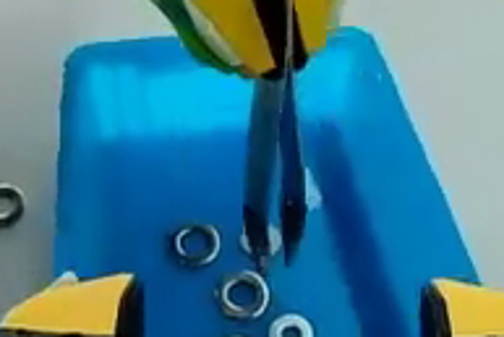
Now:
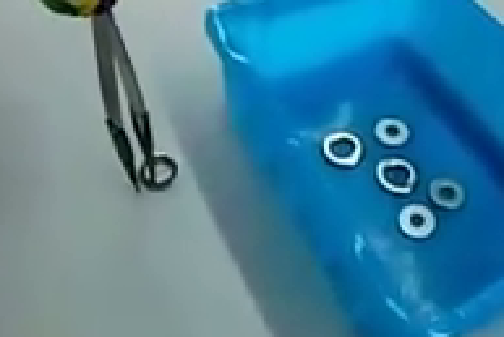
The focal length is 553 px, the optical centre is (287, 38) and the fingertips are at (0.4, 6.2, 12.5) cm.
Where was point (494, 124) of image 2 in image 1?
[388, 261]
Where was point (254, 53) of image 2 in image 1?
[132, 105]
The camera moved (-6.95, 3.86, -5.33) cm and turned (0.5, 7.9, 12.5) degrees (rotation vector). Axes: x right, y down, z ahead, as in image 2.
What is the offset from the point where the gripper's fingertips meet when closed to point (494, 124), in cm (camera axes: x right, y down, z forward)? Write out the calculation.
Match in image 1: (388, 261)
Lens distortion: noticeable, but triangulation still works here
With the camera's turn undone = (388, 261) rotated by (-0.5, -7.9, -12.5) degrees = (357, 243)
Shift in x = 357 − 494 = -137 px
Pixels from centre = 357 − 287 = 70 px
Depth = (focal length × move right − pixels from centre × move ahead) / shift = (553 × (-6.95) − 70 × (-5.33)) / (-137) = (-3843.35 − (-373.1)) / (-137) = -3470.25 / (-137) = 25.3 cm
Right of the camera ≈ 10.1 cm
Down from the camera ≈ 4.2 cm
Offset = (right, down, depth) − fingertips = (10.1, 4.2, 25.3) − (0.4, 6.2, 12.5) = (9.7, -2.0, 12.8) cm
Between the fingers? no
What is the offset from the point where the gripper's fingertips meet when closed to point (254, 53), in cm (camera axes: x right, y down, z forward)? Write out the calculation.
Match in image 1: (132, 105)
Lens distortion: small
With the camera's turn undone = (132, 105) rotated by (-0.5, -7.9, -12.5) degrees = (66, 155)
Shift in x = 66 − 254 = -188 px
Pixels from centre = 66 − 287 = -221 px
Depth = (focal length × move right − pixels from centre × move ahead) / shift = (553 × (-6.95) − (-221) × (-5.33)) / (-188) = (-3843.35 − 1177.93) / (-188) = -5021.28 / (-188) = 26.7 cm
Right of the camera = (x − centre x) × depth / focal length = (254 − 287) × 26.7 / 553 = -1.6 cm
Down from the camera = (y − centre y) × depth / focal length = (53 − 38) × 26.7 / 553 = 0.7 cm
Offset = (right, down, depth) − fingertips = (-1.6, 0.7, 26.7) − (0.4, 6.2, 12.5) = (-2.0, -5.5, 14.2) cm
Between the fingers? no
